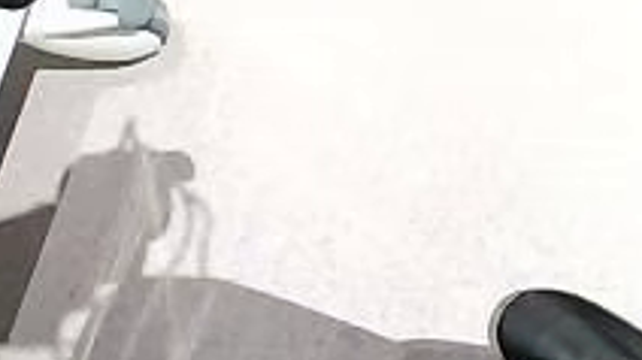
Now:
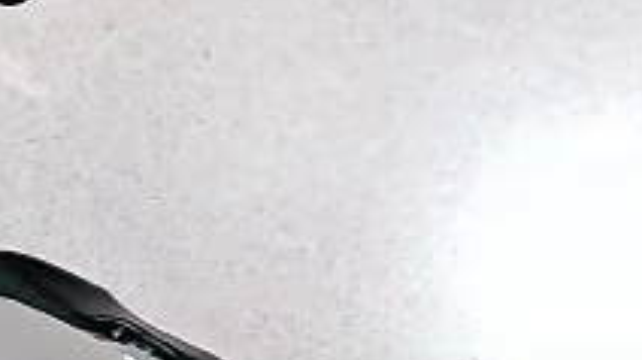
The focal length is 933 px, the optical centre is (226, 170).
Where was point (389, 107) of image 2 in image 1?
out of view
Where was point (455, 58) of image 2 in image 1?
out of view
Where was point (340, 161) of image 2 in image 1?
out of view
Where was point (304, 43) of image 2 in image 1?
out of view
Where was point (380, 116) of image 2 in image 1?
out of view
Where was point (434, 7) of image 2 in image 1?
out of view
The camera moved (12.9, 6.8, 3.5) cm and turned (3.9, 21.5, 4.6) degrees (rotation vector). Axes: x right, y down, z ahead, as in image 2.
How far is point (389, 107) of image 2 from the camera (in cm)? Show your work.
Match in image 1: out of view, so can't triangulate
Depth: about 62.4 cm
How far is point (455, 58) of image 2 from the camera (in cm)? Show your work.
Match in image 1: out of view, so can't triangulate
Depth: about 62.6 cm
